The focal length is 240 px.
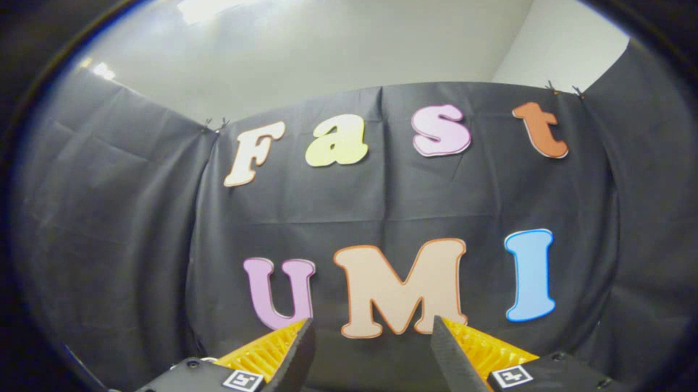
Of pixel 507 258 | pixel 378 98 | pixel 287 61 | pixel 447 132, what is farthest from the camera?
pixel 287 61

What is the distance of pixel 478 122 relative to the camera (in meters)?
0.700

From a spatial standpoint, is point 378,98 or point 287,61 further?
point 287,61

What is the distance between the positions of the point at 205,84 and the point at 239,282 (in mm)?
2207

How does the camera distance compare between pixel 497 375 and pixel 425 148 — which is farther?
pixel 425 148

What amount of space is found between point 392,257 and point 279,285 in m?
0.385

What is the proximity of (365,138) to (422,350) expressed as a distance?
795 mm

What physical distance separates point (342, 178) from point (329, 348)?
24.56 inches

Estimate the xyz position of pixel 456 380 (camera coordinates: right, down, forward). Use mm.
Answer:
(48, 97, 68)

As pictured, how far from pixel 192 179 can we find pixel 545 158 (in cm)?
138.0

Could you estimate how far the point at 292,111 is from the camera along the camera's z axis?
0.995 m

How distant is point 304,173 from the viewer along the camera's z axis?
82.4cm

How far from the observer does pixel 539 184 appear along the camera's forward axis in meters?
0.563

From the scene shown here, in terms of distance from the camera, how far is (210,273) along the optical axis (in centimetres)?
77.9

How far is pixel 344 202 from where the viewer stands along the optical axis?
0.727 meters

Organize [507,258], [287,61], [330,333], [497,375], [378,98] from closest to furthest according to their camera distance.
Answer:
[497,375] → [507,258] → [330,333] → [378,98] → [287,61]

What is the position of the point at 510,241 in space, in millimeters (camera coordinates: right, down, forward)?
(447, 131, 537)

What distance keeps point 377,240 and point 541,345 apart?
0.652m

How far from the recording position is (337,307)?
2.033ft

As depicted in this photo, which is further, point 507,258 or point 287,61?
point 287,61

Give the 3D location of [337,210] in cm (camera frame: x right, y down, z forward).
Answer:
(-3.7, 5.1, 72.4)

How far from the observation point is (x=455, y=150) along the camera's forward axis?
0.691m

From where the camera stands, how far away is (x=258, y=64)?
172.3cm
